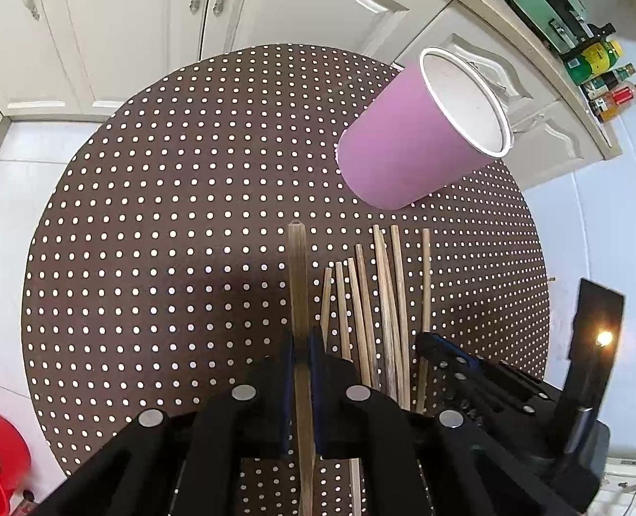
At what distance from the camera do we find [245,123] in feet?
0.657

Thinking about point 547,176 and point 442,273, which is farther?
point 547,176

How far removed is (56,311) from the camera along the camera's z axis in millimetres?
132

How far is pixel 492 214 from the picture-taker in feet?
0.959

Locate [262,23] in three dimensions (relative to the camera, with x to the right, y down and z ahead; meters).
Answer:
(-0.098, -0.452, 0.440)

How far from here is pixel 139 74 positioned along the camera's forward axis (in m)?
0.540

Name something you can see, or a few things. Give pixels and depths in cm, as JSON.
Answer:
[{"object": "round brown dotted table", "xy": [177, 252], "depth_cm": 16.9}, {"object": "pink paper cup", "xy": [420, 131], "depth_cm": 14.6}]

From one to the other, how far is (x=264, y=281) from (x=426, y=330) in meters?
0.134

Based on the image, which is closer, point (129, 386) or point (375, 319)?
point (129, 386)

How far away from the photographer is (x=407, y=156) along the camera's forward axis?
165 millimetres

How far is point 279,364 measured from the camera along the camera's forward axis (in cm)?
9.6

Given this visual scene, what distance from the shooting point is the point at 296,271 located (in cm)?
12.1

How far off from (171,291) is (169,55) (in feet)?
2.063

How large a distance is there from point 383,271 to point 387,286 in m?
0.012

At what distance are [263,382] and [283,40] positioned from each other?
0.626 m

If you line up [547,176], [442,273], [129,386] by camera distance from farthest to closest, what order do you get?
[547,176] → [442,273] → [129,386]

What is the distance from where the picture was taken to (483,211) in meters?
0.287

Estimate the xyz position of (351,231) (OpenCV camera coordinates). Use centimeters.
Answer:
(2.5, -1.9, 21.6)
